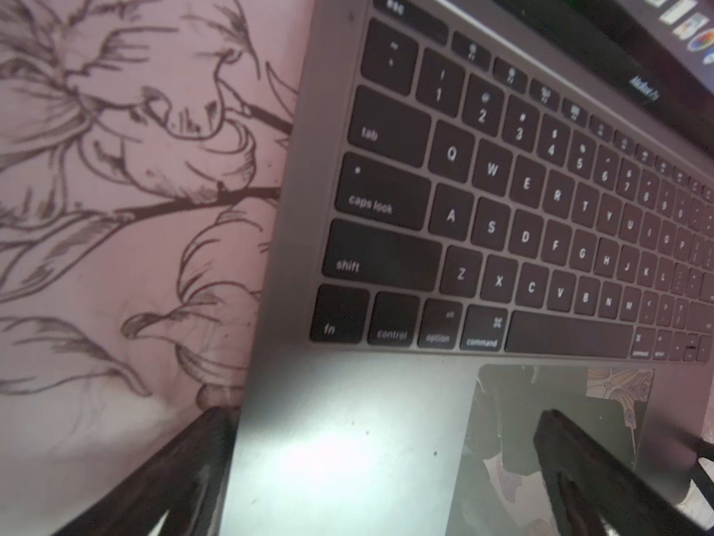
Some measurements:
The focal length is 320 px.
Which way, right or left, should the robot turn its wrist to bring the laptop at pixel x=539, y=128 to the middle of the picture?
right
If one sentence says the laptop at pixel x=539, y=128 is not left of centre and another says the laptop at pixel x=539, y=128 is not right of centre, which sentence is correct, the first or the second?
the first
